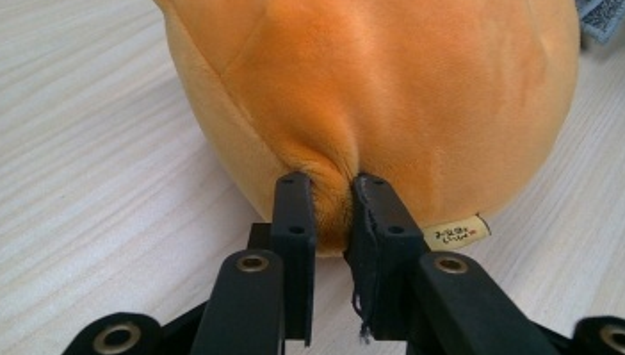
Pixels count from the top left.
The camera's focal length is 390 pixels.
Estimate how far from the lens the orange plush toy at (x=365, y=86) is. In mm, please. 95mm
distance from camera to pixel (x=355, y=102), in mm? 96mm
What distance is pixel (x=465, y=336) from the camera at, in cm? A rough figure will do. 6cm
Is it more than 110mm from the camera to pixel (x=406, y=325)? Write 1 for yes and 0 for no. 0
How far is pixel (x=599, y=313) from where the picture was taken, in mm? 164mm
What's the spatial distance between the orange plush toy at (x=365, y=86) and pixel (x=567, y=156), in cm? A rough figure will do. 17cm
